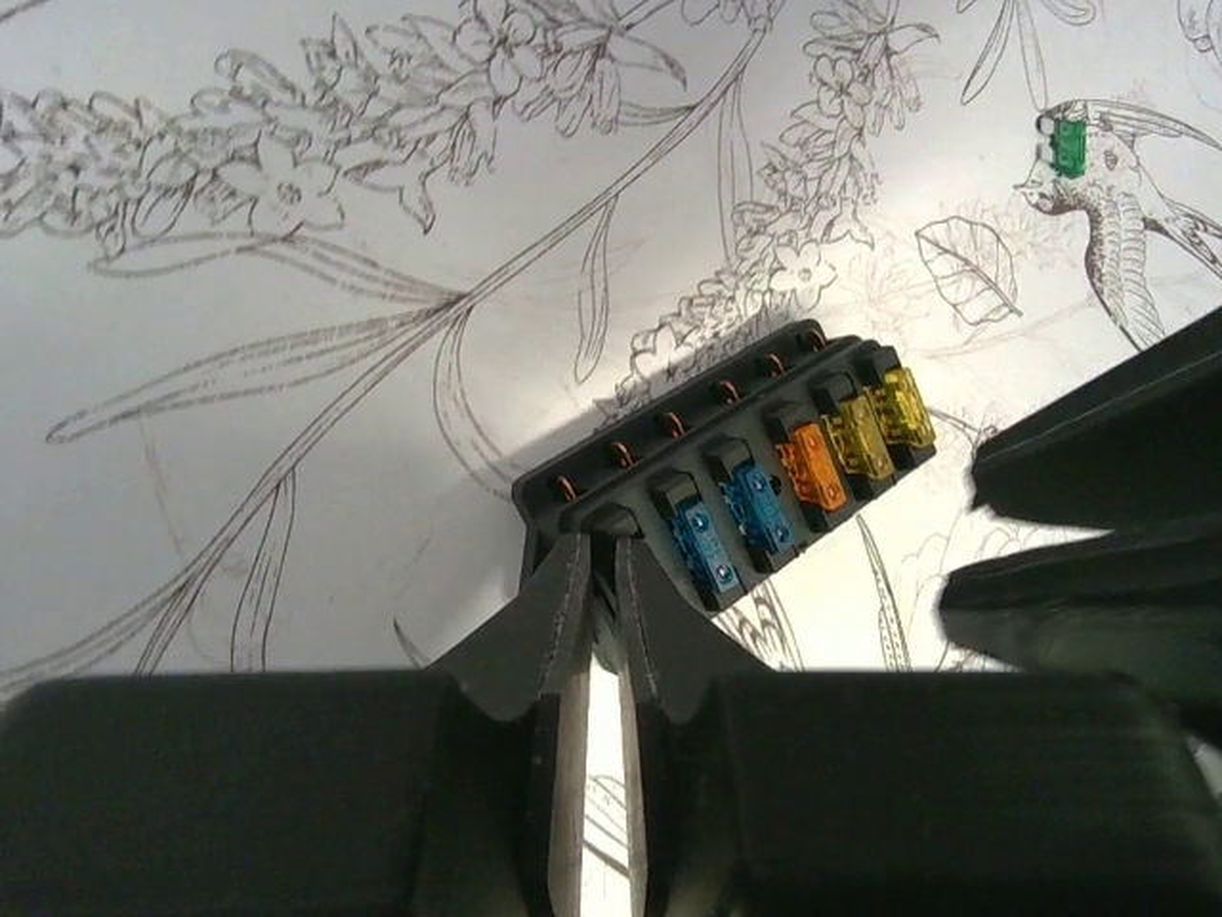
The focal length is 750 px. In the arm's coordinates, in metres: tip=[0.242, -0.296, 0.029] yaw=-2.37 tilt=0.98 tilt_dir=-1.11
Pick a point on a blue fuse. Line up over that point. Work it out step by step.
Blue fuse: pixel (694, 530)
Where the gripper would land: (580, 551)
Error right in the image ~ 0.025 m
Error up in the image ~ 0.004 m
Image right, in the arm's axes = (cos(yaw), sin(yaw)) = (cos(-2.37), sin(-2.37)) = (-0.717, -0.697)
Image up, in the arm's axes = (-sin(yaw), cos(yaw)) = (0.697, -0.717)
Move = error right * image right + error up * image up = 0.025 * (-0.717, -0.697) + 0.004 * (0.697, -0.717) = (-0.015, -0.020) m
New position = tip + move = (0.242, -0.296) + (-0.015, -0.020) = (0.227, -0.316) m
Distance to move = sqrt((-0.015)**2 + (-0.020)**2) = 0.025 m
Lined up to begin with (within 0.02 m)? 0.025 >= 0.02, so no
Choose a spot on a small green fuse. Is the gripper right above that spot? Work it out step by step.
Small green fuse: pixel (1062, 151)
Where the gripper would land: (580, 551)
Error right in the image ~ 0.186 m
Error up in the image ~ 0.126 m
Image right, in the arm's axes = (cos(yaw), sin(yaw)) = (cos(-2.37), sin(-2.37)) = (-0.717, -0.697)
Image up, in the arm's axes = (-sin(yaw), cos(yaw)) = (0.697, -0.717)
Move = error right * image right + error up * image up = 0.186 * (-0.717, -0.697) + 0.126 * (0.697, -0.717) = (-0.046, -0.220) m
New position = tip + move = (0.242, -0.296) + (-0.046, -0.220) = (0.196, -0.516) m
Distance to move = sqrt((-0.046)**2 + (-0.220)**2) = 0.225 m
Lined up (within 0.02 m)? 0.225 >= 0.02, so no
